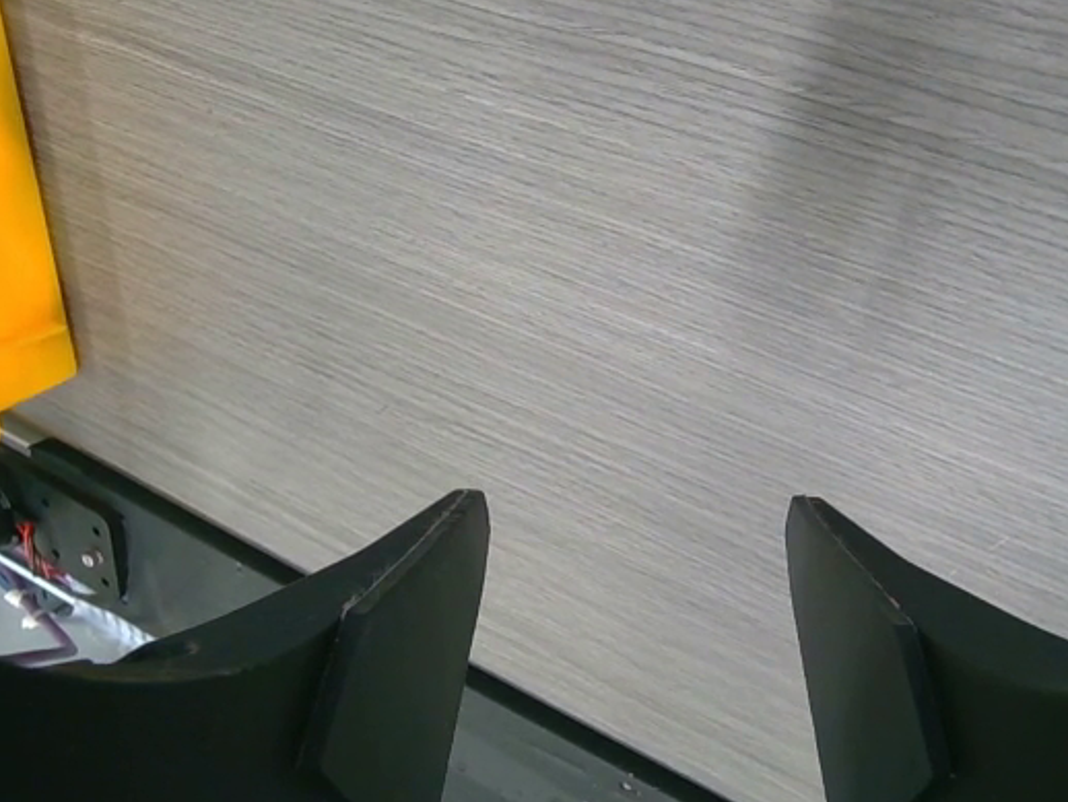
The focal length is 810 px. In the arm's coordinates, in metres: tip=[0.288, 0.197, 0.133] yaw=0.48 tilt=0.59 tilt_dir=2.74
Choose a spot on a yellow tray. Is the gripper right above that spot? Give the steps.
Yellow tray: pixel (27, 339)
Spot straight below the gripper: (791, 322)
Gap right in the image ≈ -0.346 m
Gap up in the image ≈ -0.045 m
Image right, in the arm's axes = (cos(yaw), sin(yaw)) = (cos(0.48), sin(0.48)) = (0.887, 0.462)
Image up, in the arm's axes = (-sin(yaw), cos(yaw)) = (-0.462, 0.887)
Move = gap right × image right + gap up × image up = -0.346 × (0.887, 0.462) + (-0.045) × (-0.462, 0.887) = (-0.286, -0.200) m
New position = tip + move = (0.288, 0.197) + (-0.286, -0.200) = (0.002, -0.003) m
Length of the move = √((-0.286)² + (-0.200)²) = 0.349 m
Lined up (within 0.02 m)? 0.349 ≥ 0.02, so no
